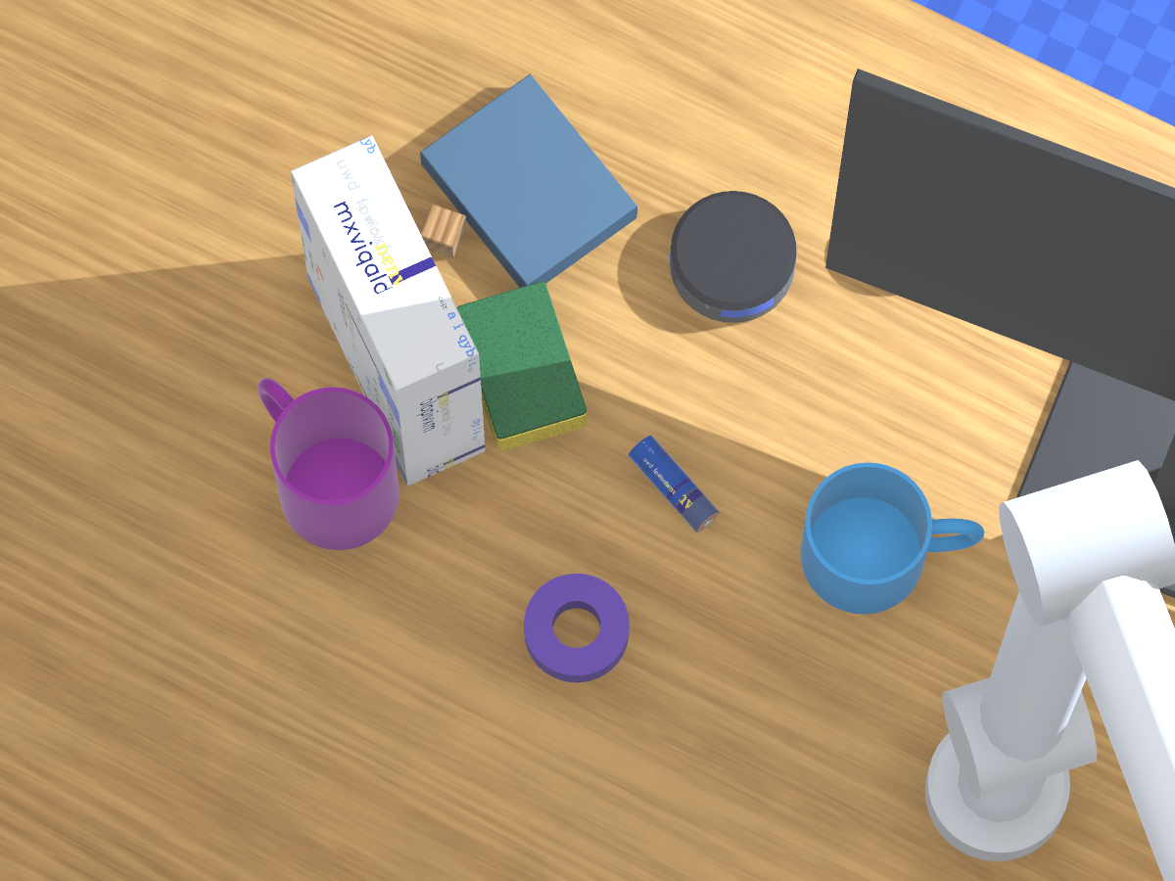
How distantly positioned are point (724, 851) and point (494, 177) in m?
0.485

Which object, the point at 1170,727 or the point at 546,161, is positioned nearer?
the point at 1170,727

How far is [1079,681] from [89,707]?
733 millimetres

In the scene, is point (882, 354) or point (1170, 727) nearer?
point (1170, 727)

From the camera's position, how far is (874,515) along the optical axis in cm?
331.0

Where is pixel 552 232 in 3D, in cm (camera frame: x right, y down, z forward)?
(-2.3, -14.0, 334.4)

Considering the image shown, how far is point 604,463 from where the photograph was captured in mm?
3325

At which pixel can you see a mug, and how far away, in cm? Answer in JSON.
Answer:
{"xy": [332, 464], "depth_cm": 332.0}

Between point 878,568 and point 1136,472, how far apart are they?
2.172 ft

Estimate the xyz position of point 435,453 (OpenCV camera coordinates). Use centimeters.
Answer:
(-10.1, 0.9, 327.9)

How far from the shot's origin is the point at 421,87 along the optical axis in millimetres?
3402

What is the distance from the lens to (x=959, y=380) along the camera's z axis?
131.58 inches

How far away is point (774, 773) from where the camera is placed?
10.708ft

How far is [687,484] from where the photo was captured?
3.300 meters

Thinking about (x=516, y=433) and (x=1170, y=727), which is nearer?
(x=1170, y=727)

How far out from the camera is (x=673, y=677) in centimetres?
328.2

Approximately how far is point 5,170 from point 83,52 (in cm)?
10.0

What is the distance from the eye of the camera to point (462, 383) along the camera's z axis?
316.2cm
